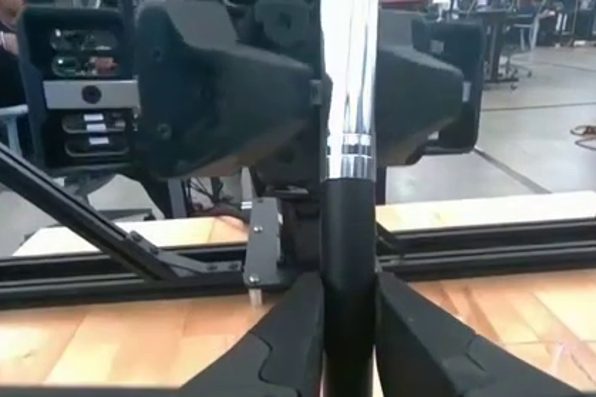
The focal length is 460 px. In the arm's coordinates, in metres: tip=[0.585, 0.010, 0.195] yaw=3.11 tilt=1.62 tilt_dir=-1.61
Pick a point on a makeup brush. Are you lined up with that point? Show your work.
Makeup brush: pixel (349, 87)
Where the gripper would land if lowered straight down: (347, 307)
Offset right in the picture ≈ 0.002 m
Offset up in the picture ≈ 0.008 m
Picture right, in the arm's axes = (cos(yaw), sin(yaw)) = (cos(3.11), sin(3.11)) = (-1.000, 0.032)
Picture up, in the arm's axes = (-sin(yaw), cos(yaw)) = (-0.032, -1.000)
Move = offset right * picture right + offset up * picture up = 0.002 * (-1.000, 0.032) + 0.008 * (-0.032, -1.000) = (-0.002, -0.008) m
Target = tip + move = (0.585, 0.010) + (-0.002, -0.008) = (0.583, 0.002) m
Distance to move = sqrt((-0.002)^2 + (-0.008)^2) = 0.008 m
Lined up (within 0.02 m)? 0.008 < 0.02, so yes
